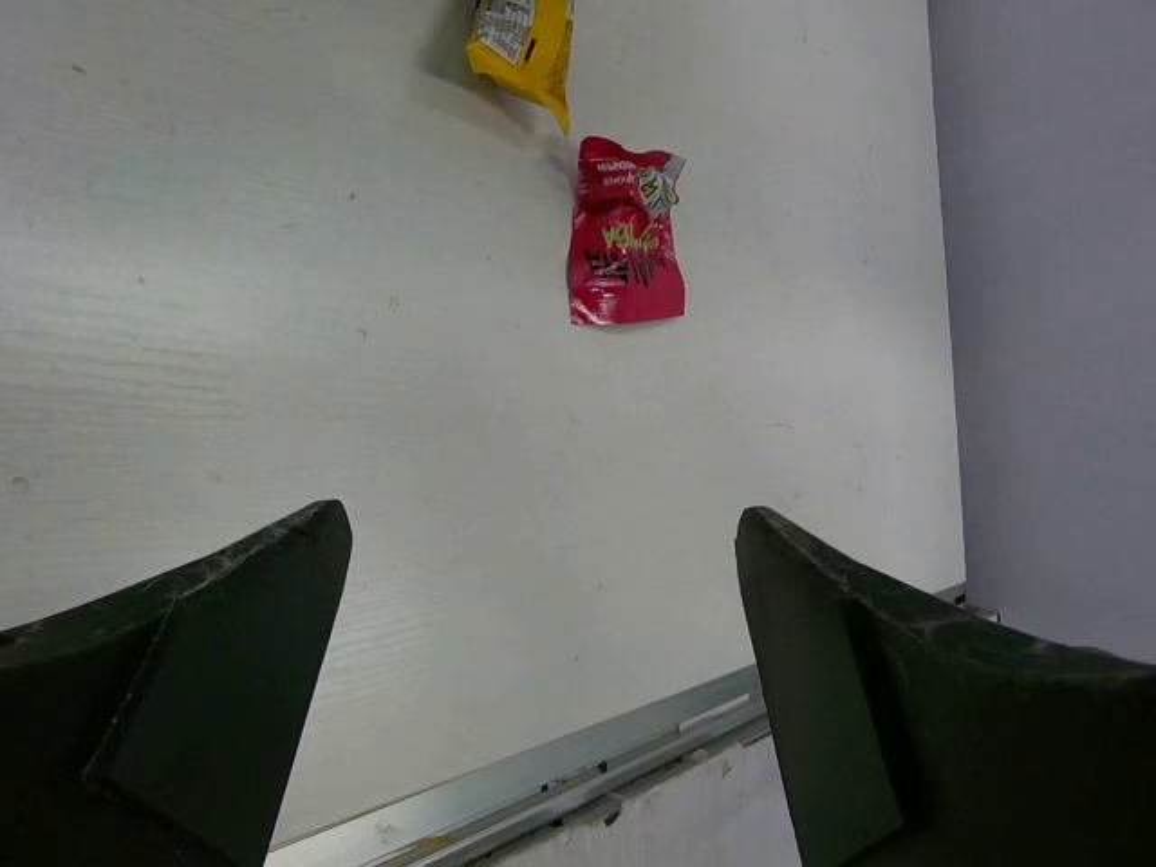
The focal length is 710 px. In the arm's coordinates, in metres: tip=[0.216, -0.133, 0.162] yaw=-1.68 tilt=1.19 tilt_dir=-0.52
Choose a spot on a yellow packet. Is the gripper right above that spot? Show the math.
Yellow packet: pixel (519, 44)
Spot straight below the gripper: (263, 525)
Offset right in the picture ≈ 0.080 m
Offset up in the picture ≈ 0.208 m
Picture right, in the arm's axes = (cos(yaw), sin(yaw)) = (cos(-1.68), sin(-1.68)) = (-0.109, -0.994)
Picture up, in the arm's axes = (-sin(yaw), cos(yaw)) = (0.994, -0.109)
Move = offset right × picture right + offset up × picture up = 0.080 × (-0.109, -0.994) + 0.208 × (0.994, -0.109) = (0.198, -0.102) m
Goal = tip + move = (0.216, -0.133) + (0.198, -0.102) = (0.414, -0.235) m
Distance to move = √(0.198² + (-0.102)²) = 0.223 m
Lined up (within 0.02 m)? 0.223 ≥ 0.02, so no
